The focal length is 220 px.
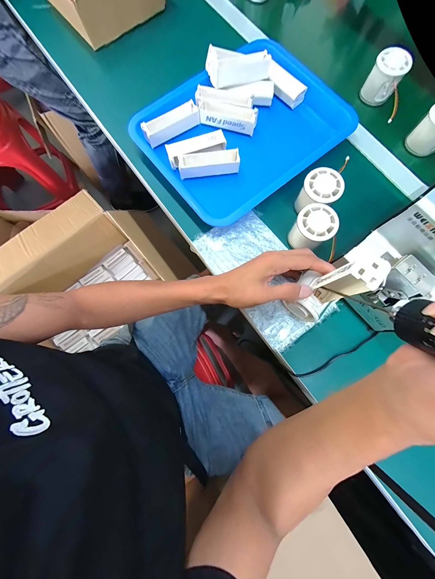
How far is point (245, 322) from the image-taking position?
3.569 ft

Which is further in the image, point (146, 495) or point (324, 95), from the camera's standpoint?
point (324, 95)

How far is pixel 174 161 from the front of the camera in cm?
37.7

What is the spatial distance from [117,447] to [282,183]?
0.43 metres

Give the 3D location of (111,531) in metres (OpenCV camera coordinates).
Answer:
(-0.087, 0.200, 0.179)

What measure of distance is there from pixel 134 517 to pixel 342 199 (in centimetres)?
57.2

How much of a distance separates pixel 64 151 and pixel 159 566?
149.8 cm

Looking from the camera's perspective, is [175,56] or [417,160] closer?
[417,160]

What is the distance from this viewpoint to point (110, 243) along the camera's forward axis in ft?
2.83

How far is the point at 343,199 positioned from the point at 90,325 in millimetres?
528

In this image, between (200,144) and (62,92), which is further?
(62,92)

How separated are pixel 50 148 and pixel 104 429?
134.5cm

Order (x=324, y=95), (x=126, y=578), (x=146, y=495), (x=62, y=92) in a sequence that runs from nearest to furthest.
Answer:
(x=126, y=578) < (x=146, y=495) < (x=324, y=95) < (x=62, y=92)

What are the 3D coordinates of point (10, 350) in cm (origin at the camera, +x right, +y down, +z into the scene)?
(-21.4, 6.3, 22.6)

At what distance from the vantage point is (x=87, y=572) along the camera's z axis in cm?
15.1

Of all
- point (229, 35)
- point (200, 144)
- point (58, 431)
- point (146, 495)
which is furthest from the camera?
point (229, 35)

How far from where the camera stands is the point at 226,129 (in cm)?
40.5

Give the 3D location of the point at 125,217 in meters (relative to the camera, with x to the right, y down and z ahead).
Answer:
(-0.333, -0.258, 0.793)

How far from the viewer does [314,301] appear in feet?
0.96

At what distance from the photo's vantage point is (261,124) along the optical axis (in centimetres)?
42.1

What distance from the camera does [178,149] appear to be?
1.223ft

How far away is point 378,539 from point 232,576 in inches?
14.24

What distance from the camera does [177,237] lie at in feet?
3.08
